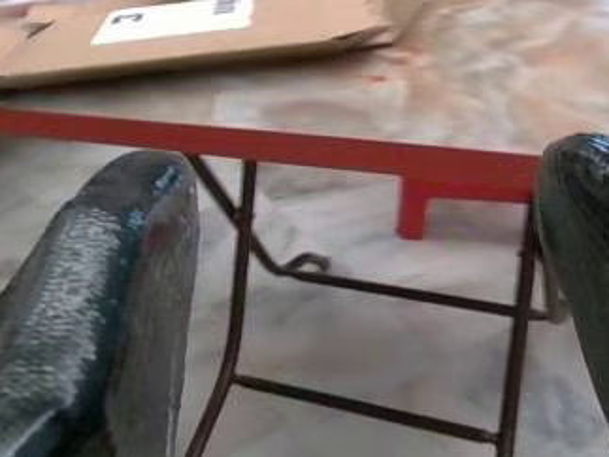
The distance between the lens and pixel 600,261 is 7.9 cm.
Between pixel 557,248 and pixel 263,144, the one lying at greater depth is pixel 263,144.
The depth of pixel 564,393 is 96.8 cm.
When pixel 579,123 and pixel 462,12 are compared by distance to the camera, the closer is pixel 579,123.
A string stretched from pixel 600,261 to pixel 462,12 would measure 39.4 cm.
